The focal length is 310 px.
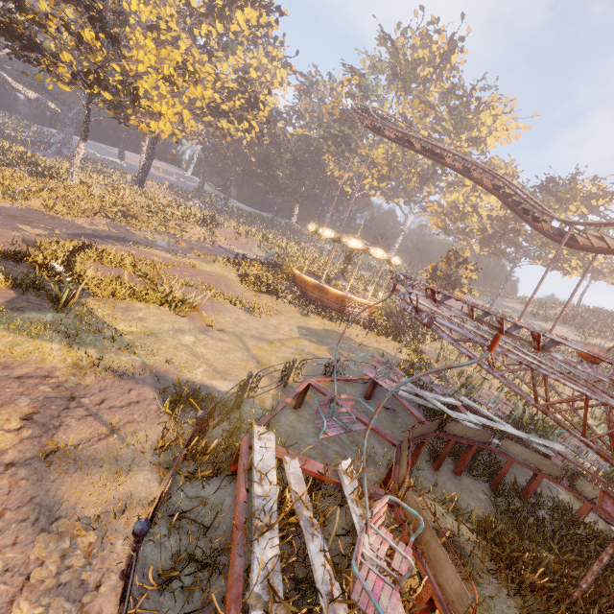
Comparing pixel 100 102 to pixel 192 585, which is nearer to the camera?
pixel 192 585

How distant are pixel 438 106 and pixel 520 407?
160ft

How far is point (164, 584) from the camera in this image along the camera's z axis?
3377mm

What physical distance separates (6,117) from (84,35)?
3239 inches

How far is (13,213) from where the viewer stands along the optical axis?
650 inches

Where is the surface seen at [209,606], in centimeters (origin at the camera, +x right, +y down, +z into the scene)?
(-107, 329, 337)

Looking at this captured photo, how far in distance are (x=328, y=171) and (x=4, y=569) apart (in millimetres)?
75736

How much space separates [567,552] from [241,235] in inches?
1543

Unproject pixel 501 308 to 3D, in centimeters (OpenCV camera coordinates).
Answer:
(3034, 22, 4794)

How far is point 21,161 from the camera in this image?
30.6 m

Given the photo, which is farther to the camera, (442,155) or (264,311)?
(442,155)

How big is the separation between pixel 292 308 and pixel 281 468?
491 inches

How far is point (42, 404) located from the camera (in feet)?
16.5

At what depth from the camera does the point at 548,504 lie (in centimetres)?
824

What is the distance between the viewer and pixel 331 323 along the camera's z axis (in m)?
17.9

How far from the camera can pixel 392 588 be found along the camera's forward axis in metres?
2.94

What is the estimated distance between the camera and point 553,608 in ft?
16.3

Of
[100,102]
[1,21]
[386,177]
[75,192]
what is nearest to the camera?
[1,21]

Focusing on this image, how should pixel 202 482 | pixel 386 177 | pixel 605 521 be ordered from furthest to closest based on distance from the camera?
pixel 386 177 > pixel 605 521 > pixel 202 482

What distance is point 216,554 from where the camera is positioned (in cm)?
389

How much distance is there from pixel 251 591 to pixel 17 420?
4.23 metres

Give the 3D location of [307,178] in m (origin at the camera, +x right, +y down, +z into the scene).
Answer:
(0.10, -27.56, 66.06)

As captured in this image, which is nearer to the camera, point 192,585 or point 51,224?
point 192,585
